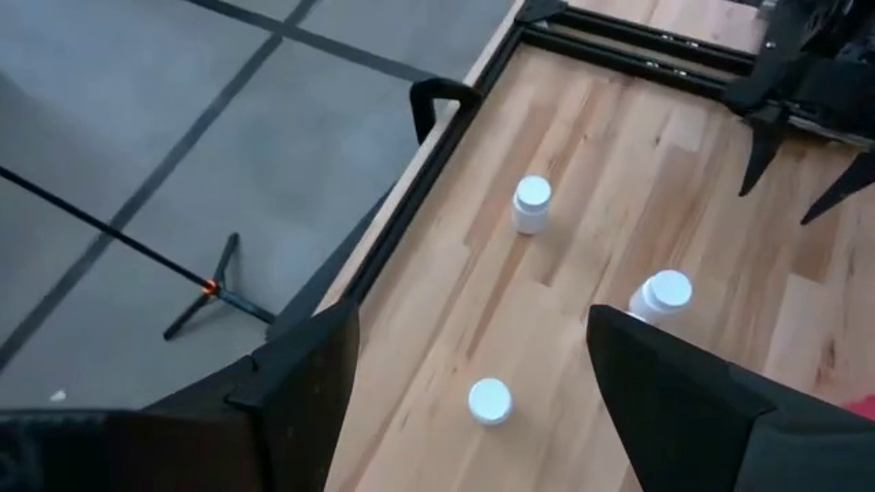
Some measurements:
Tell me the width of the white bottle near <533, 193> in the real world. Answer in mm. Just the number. 38
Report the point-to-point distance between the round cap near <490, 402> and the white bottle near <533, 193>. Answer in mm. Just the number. 218
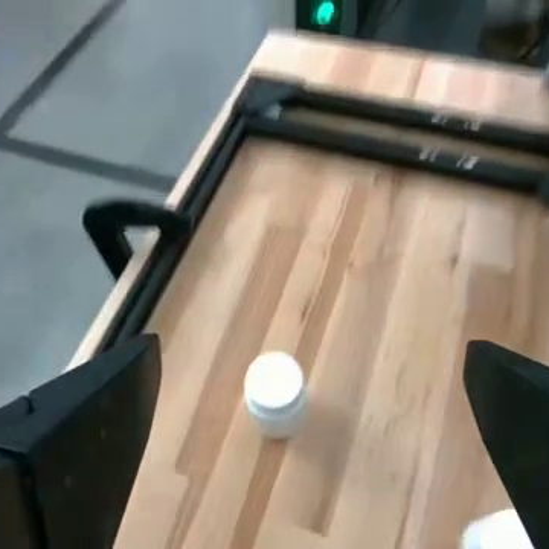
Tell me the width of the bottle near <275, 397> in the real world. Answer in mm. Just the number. 38
